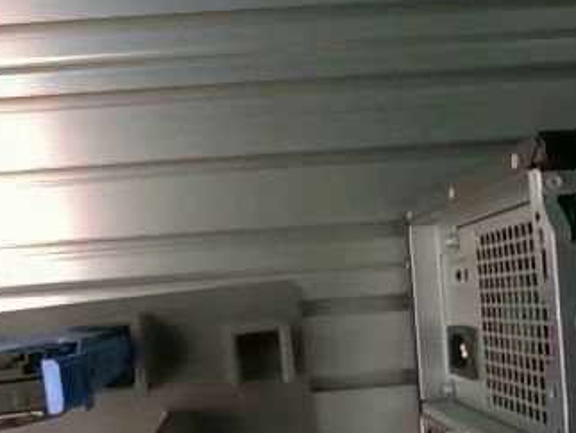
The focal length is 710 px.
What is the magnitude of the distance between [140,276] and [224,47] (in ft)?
0.43

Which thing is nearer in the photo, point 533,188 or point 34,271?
point 533,188

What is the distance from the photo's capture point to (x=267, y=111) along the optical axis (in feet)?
1.26

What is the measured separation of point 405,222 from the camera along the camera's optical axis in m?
0.38

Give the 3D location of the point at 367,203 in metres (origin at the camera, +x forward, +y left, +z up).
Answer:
(0.381, -0.042, 0.007)

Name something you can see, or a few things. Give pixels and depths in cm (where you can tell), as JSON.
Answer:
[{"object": "bench", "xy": [226, 54], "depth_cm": 38.5}, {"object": "open computer case", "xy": [546, 378]}]

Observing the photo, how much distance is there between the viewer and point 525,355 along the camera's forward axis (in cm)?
26.6

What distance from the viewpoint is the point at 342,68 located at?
0.39 m

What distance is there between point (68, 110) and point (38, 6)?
0.192ft

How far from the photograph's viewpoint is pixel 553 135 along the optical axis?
215 mm

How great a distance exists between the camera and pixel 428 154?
0.39m

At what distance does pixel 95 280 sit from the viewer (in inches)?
14.46

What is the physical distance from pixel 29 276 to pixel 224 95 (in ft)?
0.46

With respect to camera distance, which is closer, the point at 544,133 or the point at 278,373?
the point at 544,133

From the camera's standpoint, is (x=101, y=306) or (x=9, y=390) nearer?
(x=9, y=390)

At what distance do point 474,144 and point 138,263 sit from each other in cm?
19.0

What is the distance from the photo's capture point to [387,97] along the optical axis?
1.274 ft

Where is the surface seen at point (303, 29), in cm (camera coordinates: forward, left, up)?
(39.0, -0.8, 10.0)
